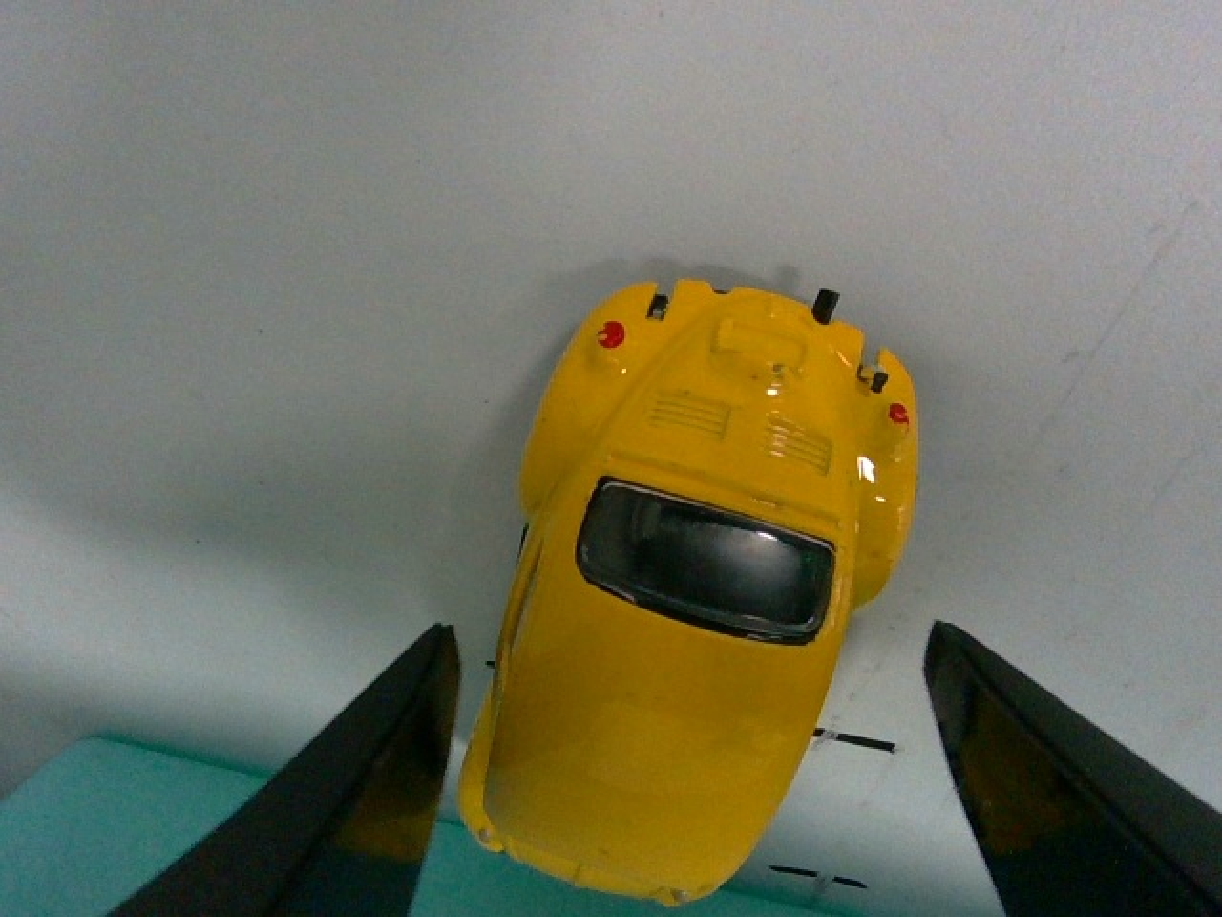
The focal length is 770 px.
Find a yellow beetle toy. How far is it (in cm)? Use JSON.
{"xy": [697, 612], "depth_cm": 7.9}
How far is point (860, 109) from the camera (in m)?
0.085
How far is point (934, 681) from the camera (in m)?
0.099
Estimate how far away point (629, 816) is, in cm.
8.8
